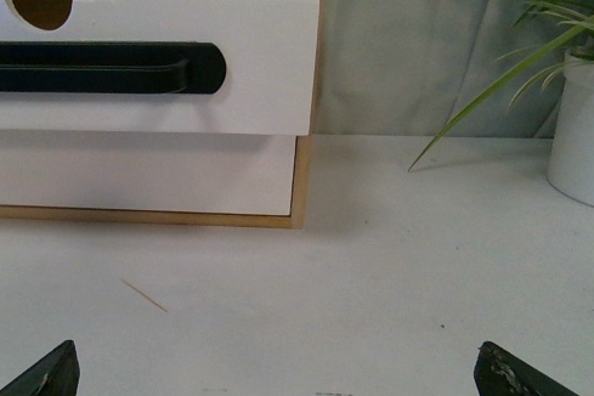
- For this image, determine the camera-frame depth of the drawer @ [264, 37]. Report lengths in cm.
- I'd say 27.4 centimeters.
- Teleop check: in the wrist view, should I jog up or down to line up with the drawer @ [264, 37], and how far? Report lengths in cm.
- It's 3.4 centimeters up.
